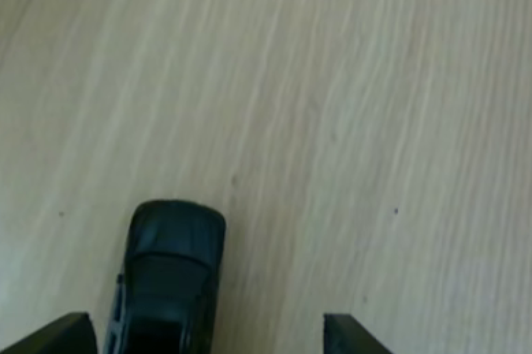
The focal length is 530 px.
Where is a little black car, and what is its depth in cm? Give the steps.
Position in the image: (162, 321)
Endpoints: (111, 321), (212, 334)
Size in pixels = √((212 - 111)² + (334 - 321)²) = 102 px
Real size ≈ 2.6 cm
Distance from the camera = focal length × real size / size in pixels = 530 × 2.6 / 102 = 13.5 cm
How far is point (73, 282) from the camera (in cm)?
15.6
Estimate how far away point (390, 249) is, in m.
0.17
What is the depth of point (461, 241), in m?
0.17
